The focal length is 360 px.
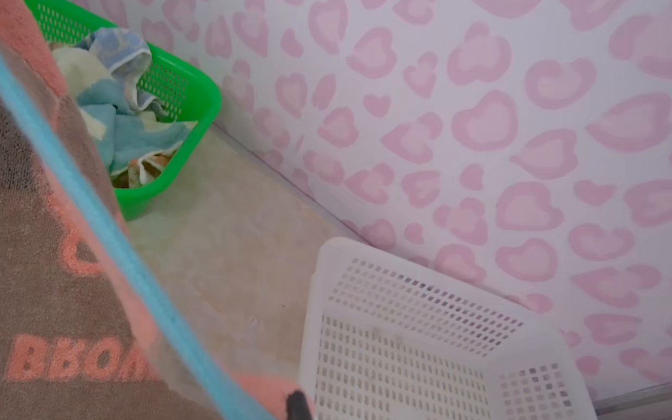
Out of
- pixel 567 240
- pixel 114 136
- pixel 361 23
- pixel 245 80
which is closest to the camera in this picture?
pixel 114 136

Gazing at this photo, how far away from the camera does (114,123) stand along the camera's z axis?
16.05 inches

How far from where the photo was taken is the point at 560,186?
0.48 meters

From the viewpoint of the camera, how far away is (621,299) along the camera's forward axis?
52.7 centimetres

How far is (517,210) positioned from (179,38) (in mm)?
562

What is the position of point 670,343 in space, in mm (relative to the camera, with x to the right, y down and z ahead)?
(409, 155, 534)

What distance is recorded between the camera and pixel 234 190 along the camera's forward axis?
0.55 m

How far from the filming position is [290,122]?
0.58 m

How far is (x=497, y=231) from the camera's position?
54.4cm

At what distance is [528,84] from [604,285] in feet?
0.87

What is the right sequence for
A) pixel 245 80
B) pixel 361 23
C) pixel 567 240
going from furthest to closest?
1. pixel 245 80
2. pixel 567 240
3. pixel 361 23

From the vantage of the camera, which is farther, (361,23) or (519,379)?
(519,379)

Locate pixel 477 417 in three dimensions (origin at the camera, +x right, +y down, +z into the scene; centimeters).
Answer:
(17.6, 25.1, 51.3)

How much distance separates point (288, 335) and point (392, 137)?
288 mm

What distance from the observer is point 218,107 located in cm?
49.6

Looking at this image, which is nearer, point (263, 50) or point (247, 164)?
point (263, 50)

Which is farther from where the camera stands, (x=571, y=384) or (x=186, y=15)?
(x=186, y=15)

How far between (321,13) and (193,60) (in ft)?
0.81

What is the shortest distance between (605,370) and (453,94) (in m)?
0.43

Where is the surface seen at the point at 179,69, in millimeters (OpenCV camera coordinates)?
(-236, -199, 513)

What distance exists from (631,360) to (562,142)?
0.32 metres

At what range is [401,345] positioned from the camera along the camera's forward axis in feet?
1.71

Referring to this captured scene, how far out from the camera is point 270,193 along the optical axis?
22.75 inches
